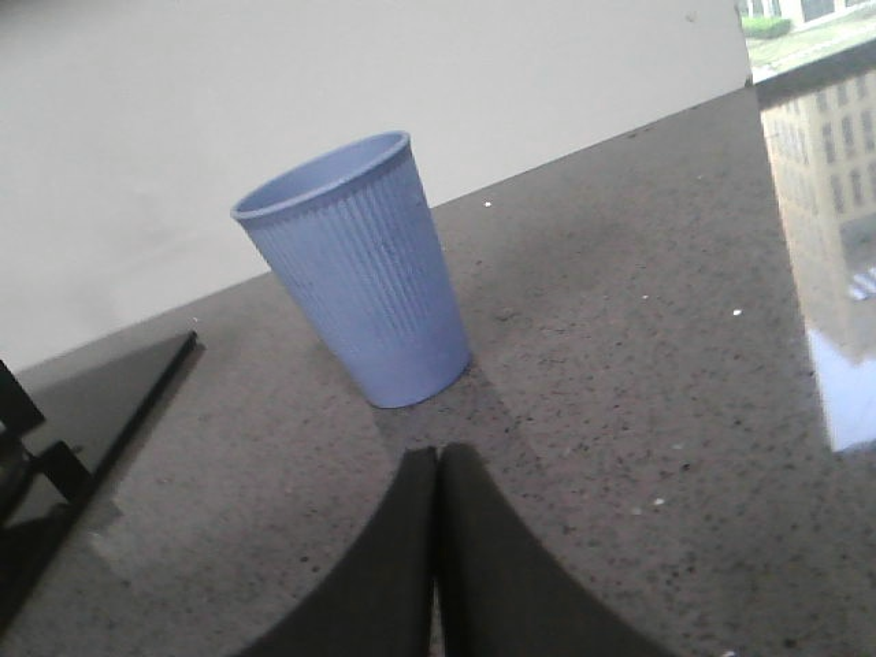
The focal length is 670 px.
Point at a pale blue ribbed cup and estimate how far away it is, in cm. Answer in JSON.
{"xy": [357, 274], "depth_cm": 26.7}
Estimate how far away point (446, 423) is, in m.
0.281
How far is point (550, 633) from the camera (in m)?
0.063
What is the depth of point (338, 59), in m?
0.535
